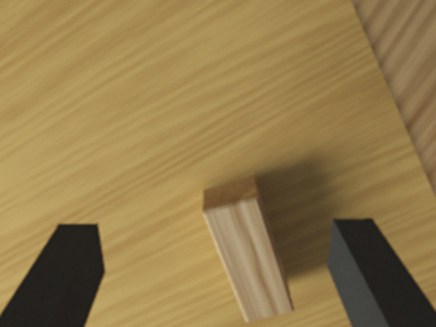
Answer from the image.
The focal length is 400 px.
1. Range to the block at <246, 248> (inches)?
7.6in.
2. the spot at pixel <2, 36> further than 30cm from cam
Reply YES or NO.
NO.
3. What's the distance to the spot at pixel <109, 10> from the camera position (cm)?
16.6cm.
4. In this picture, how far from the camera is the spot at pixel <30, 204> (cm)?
20.7cm.
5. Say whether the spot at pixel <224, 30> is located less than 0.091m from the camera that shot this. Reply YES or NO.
NO.
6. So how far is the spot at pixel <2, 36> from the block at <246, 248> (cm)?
14.4cm.
